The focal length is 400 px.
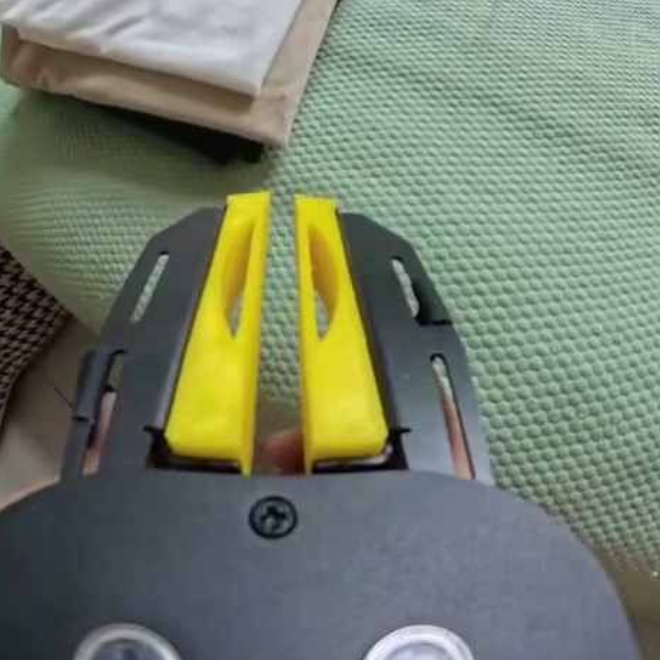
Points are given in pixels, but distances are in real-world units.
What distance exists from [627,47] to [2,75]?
539mm

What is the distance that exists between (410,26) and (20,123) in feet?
1.283

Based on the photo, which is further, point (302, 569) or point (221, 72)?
point (221, 72)

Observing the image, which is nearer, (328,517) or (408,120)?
(328,517)

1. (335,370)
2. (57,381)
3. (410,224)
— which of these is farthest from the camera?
(57,381)

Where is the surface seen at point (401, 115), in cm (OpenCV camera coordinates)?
(5.1, -14.0, 23.8)

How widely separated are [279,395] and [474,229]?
0.147 m

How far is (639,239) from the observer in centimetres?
20.0

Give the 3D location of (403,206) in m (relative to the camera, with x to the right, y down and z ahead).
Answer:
(0.045, -0.071, 0.228)

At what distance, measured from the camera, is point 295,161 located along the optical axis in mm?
246

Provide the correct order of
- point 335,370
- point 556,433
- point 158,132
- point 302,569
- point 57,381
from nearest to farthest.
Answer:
point 302,569, point 335,370, point 556,433, point 158,132, point 57,381

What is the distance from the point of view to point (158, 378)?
0.070 metres

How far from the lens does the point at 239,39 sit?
0.206 metres

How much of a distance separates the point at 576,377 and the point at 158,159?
1.024 ft

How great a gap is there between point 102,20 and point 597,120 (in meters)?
0.366

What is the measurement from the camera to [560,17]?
233 millimetres

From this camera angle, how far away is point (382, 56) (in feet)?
0.808

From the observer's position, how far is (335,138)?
24.1 centimetres

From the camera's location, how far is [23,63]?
20.9 centimetres

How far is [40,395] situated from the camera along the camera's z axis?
777mm

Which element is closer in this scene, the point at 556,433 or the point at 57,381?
the point at 556,433

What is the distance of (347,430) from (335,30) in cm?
30.9

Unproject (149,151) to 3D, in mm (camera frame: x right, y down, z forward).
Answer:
(-141, -134, 266)
